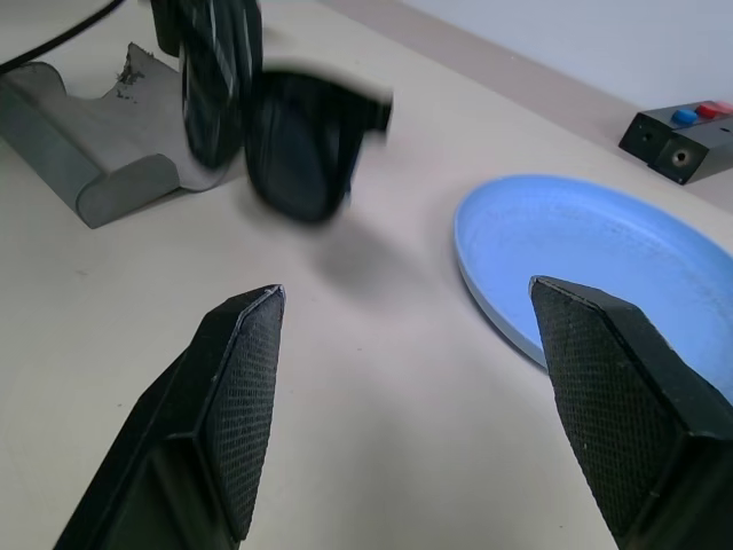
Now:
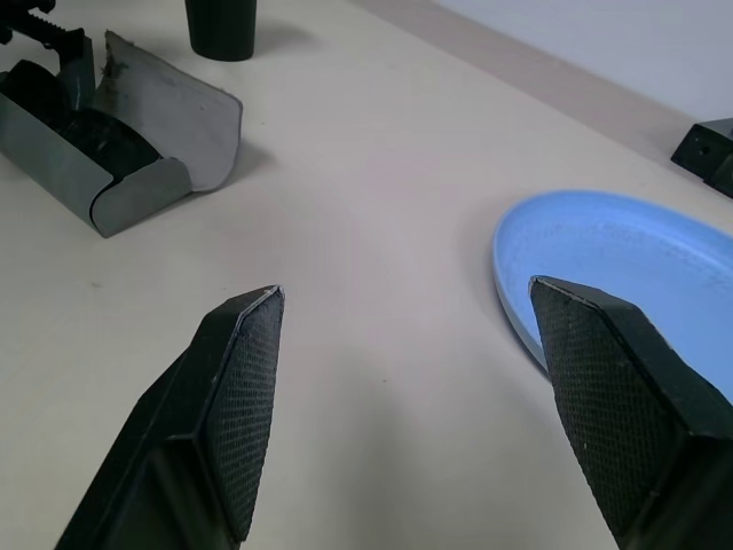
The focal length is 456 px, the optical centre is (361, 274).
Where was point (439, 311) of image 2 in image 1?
[408, 287]
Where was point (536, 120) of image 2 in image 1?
[495, 112]
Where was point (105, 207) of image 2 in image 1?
[92, 199]
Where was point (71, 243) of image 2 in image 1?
[60, 236]
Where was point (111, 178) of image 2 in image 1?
[99, 171]
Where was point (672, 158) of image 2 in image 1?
[620, 145]
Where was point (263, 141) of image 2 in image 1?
hidden
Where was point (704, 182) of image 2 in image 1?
[649, 166]
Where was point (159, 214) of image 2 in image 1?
[143, 207]
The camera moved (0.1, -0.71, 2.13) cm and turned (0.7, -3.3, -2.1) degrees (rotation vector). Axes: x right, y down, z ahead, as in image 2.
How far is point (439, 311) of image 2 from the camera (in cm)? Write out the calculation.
Match in image 1: (408, 287)
Lens distortion: small
Without the rotation = (408, 287) rotated by (-0.7, 3.3, 2.1) degrees = (434, 295)
Parallax in y = 295 − 311 = -16 px
Pixels from centre = 295 − 274 = 21 px
Depth = (focal length × move down − pixels from centre × move ahead) ÷ parallax = (456 × (-0.71) − 21 × 2.13) ÷ (-16) = (-323.76 − 44.73) ÷ (-16) = -368.49 ÷ (-16) = 23.0 cm
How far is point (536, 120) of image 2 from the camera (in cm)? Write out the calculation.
Match in image 1: (495, 112)
Lens distortion: small
Without the rotation = (495, 112) rotated by (-0.7, 3.3, 2.1) degrees = (529, 121)
Parallax in x = 529 − 536 = -7 px, too small to triangulate
Depth ≈ 45.7 cm
